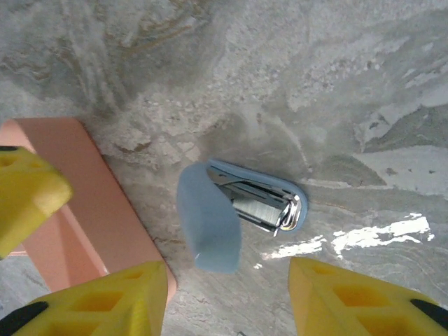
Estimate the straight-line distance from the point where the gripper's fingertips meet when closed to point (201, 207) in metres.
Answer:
0.03

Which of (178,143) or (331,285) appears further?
(178,143)

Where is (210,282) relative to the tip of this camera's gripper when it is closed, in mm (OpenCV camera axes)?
(-11, 46, 101)

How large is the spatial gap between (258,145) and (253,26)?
0.179ft

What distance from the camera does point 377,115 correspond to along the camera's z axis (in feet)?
0.34

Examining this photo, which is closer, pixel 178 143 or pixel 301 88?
pixel 301 88

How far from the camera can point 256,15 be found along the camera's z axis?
11.7cm

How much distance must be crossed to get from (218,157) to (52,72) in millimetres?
164

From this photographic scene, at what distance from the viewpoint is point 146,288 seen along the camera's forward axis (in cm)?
7.2

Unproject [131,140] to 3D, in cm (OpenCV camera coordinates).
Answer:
(-6.5, -1.9, 19.0)

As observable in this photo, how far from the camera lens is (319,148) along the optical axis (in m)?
0.12

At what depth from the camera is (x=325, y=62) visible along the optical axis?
0.357 ft

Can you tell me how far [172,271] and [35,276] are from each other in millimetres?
340

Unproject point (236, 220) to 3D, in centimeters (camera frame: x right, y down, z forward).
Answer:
(0.5, 2.0, 10.5)

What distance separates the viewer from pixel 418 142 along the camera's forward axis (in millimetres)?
101

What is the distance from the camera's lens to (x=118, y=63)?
0.17 metres

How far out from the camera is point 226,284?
186 millimetres

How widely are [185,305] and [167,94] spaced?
0.17 m

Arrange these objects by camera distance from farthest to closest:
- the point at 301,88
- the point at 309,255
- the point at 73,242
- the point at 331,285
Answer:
1. the point at 73,242
2. the point at 309,255
3. the point at 301,88
4. the point at 331,285

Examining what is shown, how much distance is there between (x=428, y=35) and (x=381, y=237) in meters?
0.08

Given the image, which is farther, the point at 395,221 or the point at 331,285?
the point at 395,221

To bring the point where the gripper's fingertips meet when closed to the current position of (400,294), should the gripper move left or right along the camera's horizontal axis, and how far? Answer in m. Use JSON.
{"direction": "right", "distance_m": 0.041}

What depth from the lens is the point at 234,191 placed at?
138 millimetres

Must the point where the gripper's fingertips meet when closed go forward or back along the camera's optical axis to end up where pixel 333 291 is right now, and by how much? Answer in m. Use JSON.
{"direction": "back", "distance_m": 0.025}

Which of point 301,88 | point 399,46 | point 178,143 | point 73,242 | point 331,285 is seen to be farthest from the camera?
point 73,242

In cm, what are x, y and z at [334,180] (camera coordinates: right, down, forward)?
(4.9, 0.6, 12.3)

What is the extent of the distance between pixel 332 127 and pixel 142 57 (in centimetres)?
11.5
